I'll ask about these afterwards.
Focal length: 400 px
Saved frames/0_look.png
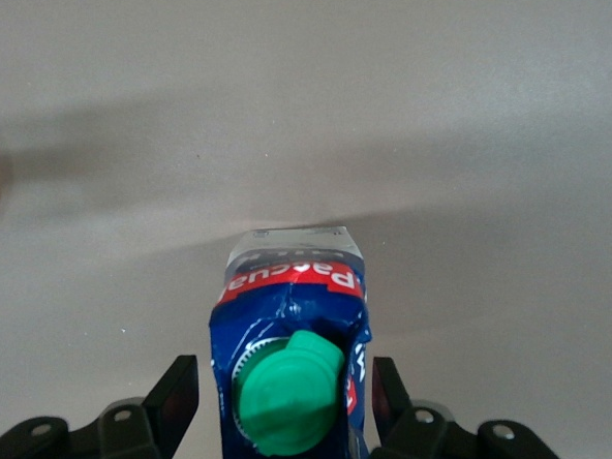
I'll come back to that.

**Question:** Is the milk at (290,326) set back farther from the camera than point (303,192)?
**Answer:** no

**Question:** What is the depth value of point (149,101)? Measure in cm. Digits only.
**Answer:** 28.3

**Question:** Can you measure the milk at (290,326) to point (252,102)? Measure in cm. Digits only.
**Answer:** 20.5

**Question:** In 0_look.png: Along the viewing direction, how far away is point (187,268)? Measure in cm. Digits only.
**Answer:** 30.4

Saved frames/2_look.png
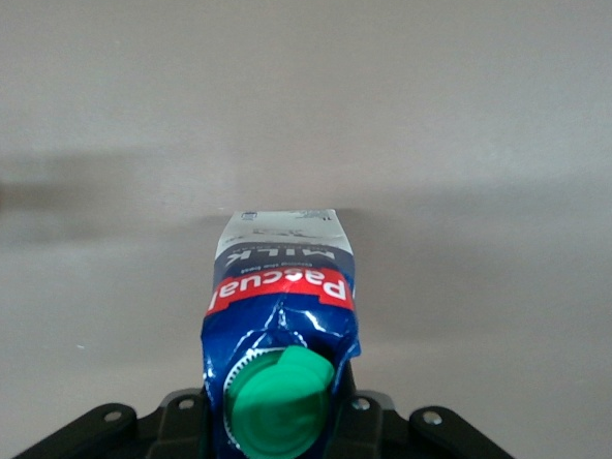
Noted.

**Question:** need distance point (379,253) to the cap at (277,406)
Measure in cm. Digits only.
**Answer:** 25.9

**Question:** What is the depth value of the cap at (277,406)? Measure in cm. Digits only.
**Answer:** 11.1

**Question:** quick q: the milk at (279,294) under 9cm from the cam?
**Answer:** no

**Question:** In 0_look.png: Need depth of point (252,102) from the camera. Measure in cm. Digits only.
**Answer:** 28.5

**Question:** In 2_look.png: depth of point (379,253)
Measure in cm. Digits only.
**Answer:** 35.8

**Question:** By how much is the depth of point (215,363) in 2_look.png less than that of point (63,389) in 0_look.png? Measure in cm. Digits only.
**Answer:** 20.3

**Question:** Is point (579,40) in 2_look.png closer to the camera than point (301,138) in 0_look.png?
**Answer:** no

